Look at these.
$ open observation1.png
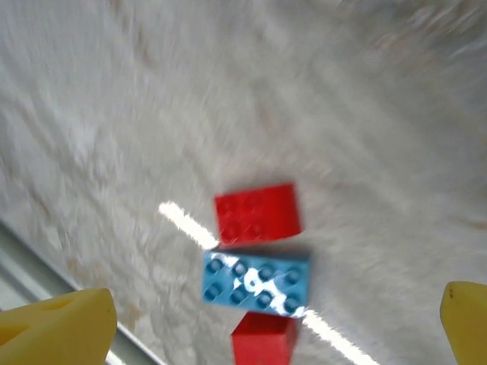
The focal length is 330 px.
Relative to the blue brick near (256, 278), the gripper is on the right.
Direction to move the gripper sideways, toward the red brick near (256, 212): left.
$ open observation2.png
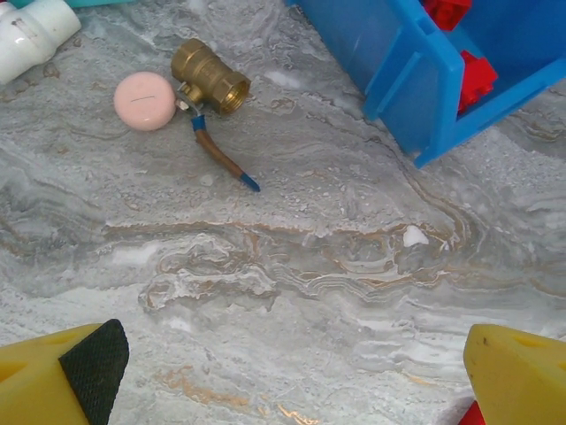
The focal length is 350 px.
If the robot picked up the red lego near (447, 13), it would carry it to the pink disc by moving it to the left in the frame.
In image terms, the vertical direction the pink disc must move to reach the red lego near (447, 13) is up.
